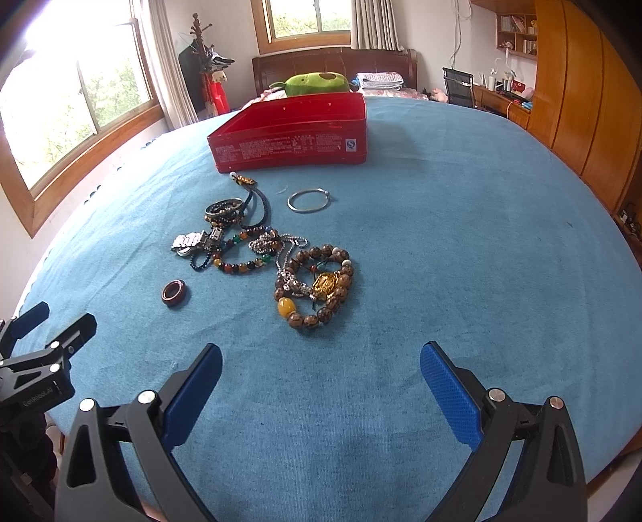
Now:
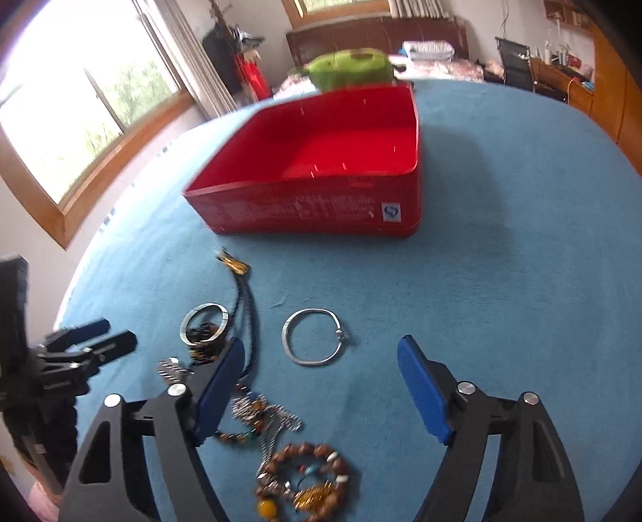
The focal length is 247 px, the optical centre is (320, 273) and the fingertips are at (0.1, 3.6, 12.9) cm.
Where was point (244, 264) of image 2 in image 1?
[252, 180]
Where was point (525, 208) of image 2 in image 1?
[436, 153]
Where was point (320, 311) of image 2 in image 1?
[312, 190]
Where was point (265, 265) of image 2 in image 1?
[267, 179]
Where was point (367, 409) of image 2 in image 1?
[351, 226]
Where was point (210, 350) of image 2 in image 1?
[231, 216]
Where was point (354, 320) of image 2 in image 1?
[333, 192]
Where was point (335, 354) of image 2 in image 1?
[324, 206]
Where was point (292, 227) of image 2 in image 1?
[285, 162]
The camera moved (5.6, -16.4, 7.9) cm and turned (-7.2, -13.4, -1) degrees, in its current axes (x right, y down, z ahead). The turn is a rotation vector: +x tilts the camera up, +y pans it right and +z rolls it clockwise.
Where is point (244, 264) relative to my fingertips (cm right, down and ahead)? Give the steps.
In image 1: (252, 180)
Lens distortion: too large to triangulate
Depth ≈ 23.5 cm
Right of the camera ≈ -7.5 cm
Down from the camera ≈ -0.9 cm
Offset = (right, down, depth) - fingertips = (-7.5, -0.9, 23.5) - (0.1, 3.6, 12.9) = (-7.6, -4.5, 10.6) cm
Between the fingers? no
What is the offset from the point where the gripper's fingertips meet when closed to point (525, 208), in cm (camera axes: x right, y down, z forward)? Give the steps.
In image 1: (436, 153)
Lens distortion: too large to triangulate
Depth ≈ 17.8 cm
Right of the camera ≈ 20.7 cm
Down from the camera ≈ -6.6 cm
Offset = (right, down, depth) - fingertips = (20.7, -6.6, 17.8) - (0.1, 3.6, 12.9) = (20.6, -10.2, 4.9) cm
Between the fingers? no
